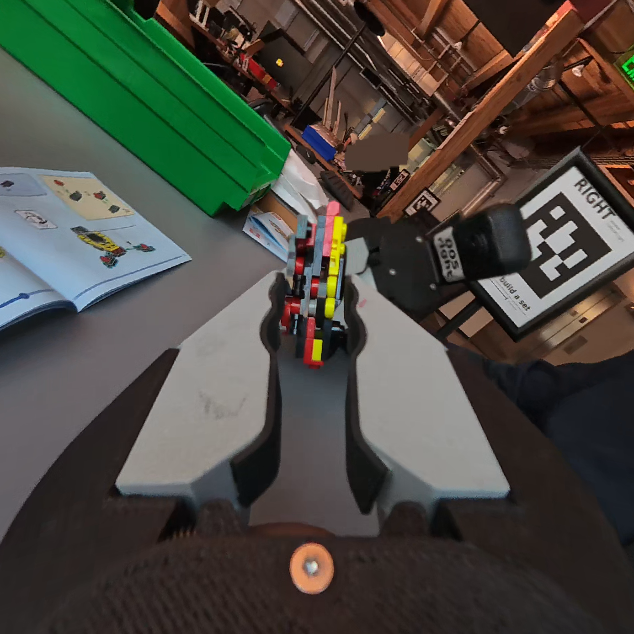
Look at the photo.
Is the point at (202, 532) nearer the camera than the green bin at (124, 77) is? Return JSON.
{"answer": true}

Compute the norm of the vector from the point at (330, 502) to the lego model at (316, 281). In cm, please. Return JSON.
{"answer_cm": 14.6}

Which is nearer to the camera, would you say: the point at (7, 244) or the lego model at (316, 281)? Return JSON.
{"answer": "lego model at (316, 281)"}

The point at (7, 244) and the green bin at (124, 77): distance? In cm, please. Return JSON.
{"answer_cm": 25.6}

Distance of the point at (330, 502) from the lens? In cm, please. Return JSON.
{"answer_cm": 22.0}

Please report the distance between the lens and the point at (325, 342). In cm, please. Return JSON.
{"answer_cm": 14.1}

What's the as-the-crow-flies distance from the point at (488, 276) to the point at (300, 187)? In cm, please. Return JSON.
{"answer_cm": 40.1}

